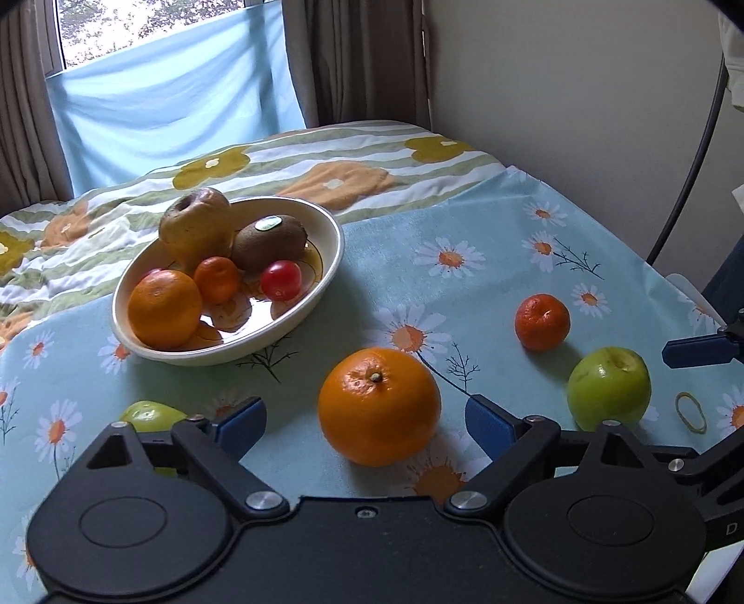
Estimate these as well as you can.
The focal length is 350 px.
Does the large orange measure less than 2.4 cm from side to side? Return a boolean.
false
From the cream bowl at (223,353), how far is the large orange at (379,404) (cm)?
10.1 cm
